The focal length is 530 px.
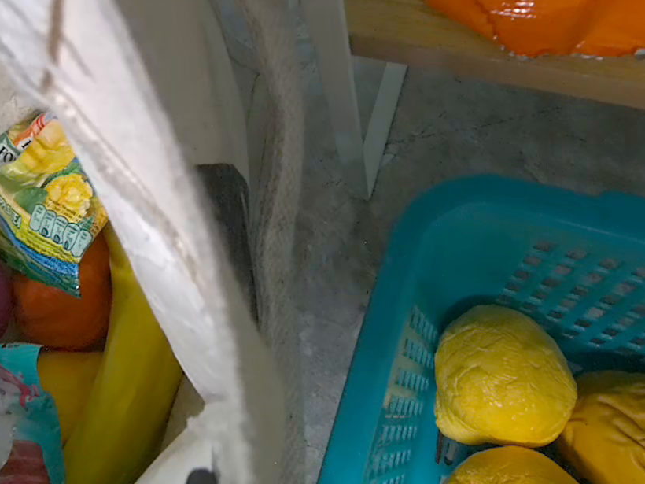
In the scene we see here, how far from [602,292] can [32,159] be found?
25.8 cm

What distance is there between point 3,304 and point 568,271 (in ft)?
0.810

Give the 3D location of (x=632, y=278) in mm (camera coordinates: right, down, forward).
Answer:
(107, 11, 219)

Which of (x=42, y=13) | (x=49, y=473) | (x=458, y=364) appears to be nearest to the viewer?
(x=42, y=13)

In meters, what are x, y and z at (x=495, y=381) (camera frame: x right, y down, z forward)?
(0.066, 0.051, 0.238)

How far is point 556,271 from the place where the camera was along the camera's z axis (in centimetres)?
23.1

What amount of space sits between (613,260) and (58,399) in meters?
0.221

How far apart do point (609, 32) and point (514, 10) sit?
22 mm

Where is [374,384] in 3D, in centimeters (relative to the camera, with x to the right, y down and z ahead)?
(1.6, 4.5, 19.7)

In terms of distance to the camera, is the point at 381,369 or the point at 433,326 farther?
the point at 433,326

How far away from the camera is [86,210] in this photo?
0.746 ft

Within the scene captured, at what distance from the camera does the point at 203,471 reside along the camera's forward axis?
7.0 cm

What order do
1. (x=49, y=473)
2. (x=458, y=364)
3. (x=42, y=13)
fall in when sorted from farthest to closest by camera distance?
(x=458, y=364), (x=49, y=473), (x=42, y=13)

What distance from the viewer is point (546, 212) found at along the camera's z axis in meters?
0.201

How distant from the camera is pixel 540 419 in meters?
0.240

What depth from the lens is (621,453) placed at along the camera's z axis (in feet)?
0.786

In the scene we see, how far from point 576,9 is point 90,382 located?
0.217 m

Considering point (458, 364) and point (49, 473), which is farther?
point (458, 364)

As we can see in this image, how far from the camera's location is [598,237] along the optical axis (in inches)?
7.96

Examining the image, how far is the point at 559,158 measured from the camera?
12.21 inches

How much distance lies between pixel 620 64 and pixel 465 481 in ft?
0.538

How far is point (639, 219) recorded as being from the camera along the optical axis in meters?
0.199
